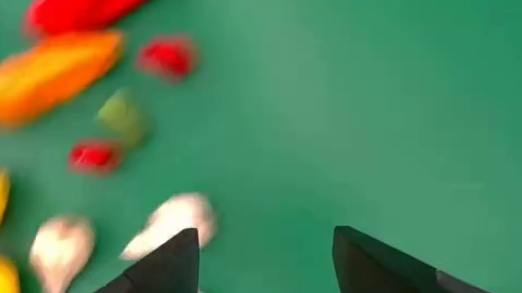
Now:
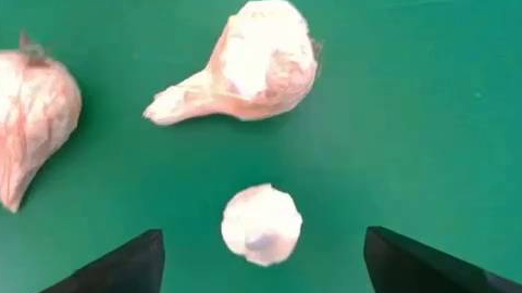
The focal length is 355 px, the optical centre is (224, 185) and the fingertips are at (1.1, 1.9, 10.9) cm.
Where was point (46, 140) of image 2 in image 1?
[70, 270]
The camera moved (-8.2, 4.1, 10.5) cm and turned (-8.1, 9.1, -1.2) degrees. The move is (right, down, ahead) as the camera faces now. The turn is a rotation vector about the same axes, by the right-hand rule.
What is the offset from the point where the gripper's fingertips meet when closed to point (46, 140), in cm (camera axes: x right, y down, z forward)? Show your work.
Same point in image 1: (70, 270)
Lens distortion: small
With the camera's turn undone = (70, 270) rotated by (8.1, -9.1, 1.2) degrees = (1, 219)
Parallax in y = 219 − 140 = 79 px
Pixels from centre = 219 − 185 = 34 px
Depth = (focal length × move down − pixels from centre × move ahead) / parallax = (355 × 4.1 − 34 × 10.5) / 79 = (1455.5 − 357) / 79 = 1098.5 / 79 = 13.9 cm
Right of the camera = (x − centre x) × depth / focal length = (46 − 224) × 13.9 / 355 = -7.0 cm
Down from the camera = (y − centre y) × depth / focal length = (140 − 185) × 13.9 / 355 = -1.8 cm
From the fingertips = (right, down, depth) − fingertips = (-7.0, -1.8, 13.9) − (1.1, 1.9, 10.9) = (-8.1, -3.7, 3.0) cm
Between the fingers? no
